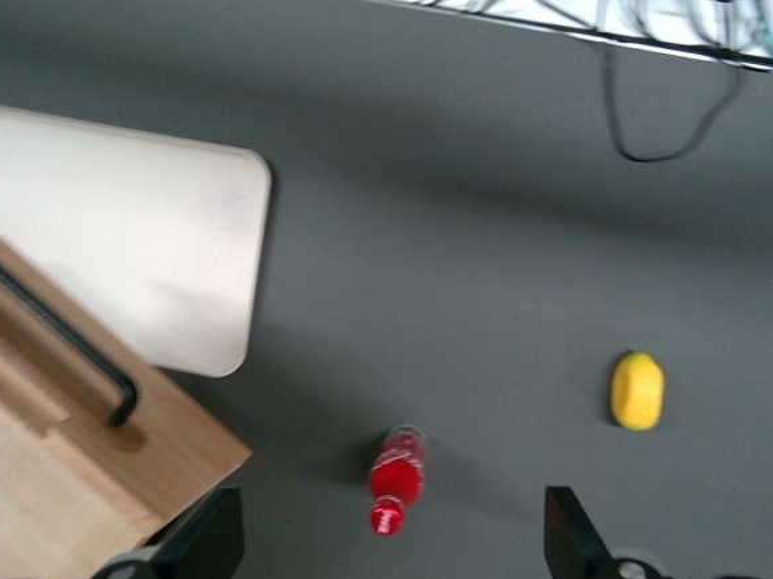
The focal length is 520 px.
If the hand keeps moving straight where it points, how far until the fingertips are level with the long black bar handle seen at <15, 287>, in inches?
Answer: About 8.9 in
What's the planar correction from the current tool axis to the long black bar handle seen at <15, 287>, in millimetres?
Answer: Left: 288 mm, then up: 49 mm
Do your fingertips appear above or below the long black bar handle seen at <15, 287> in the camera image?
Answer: Below
